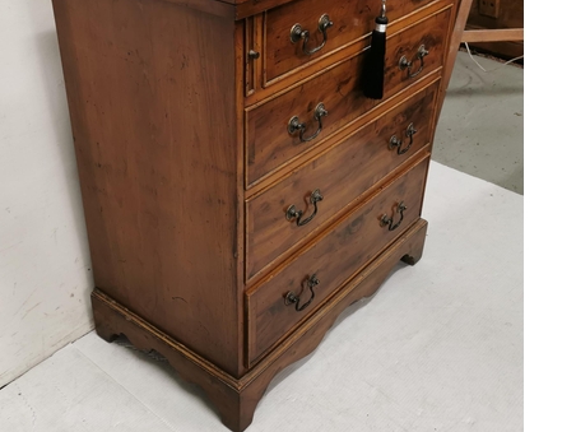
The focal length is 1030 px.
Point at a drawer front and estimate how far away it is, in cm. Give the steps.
Position in the image: (331, 261)
Endpoints: (250, 335), (428, 157)
Apparent size = √((428 - 250)² + (335 - 157)²) = 252 px
Actual size ≈ 47.5 cm
Distance = focal length × actual size / apparent size = 1030 × 47.5 / 252 = 194.1 cm
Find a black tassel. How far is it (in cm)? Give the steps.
Position in the image: (375, 61)
Endpoints: (371, 98), (381, 17)
Apparent size = √((381 - 371)² + (98 - 17)²) = 82 px
Actual size ≈ 13.9 cm
Distance = focal length × actual size / apparent size = 1030 × 13.9 / 82 = 174.6 cm
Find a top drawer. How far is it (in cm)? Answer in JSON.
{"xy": [352, 10], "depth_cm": 168.0}
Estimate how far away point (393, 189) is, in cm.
206.4
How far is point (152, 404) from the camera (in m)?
1.92
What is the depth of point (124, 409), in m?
1.91
